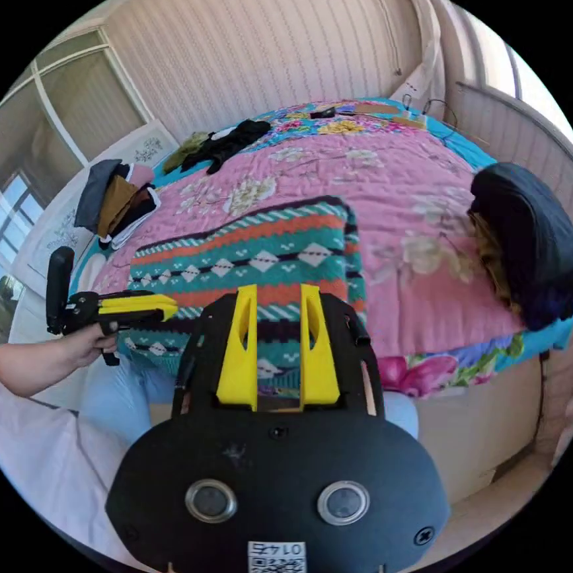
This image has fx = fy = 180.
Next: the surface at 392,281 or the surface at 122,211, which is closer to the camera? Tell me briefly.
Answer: Looks like the surface at 392,281.
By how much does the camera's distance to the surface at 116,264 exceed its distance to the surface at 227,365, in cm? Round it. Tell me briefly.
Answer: About 48 cm further away.
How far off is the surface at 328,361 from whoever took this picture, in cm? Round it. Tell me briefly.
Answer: 7 cm or so.
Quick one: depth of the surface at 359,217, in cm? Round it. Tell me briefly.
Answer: 34 cm.
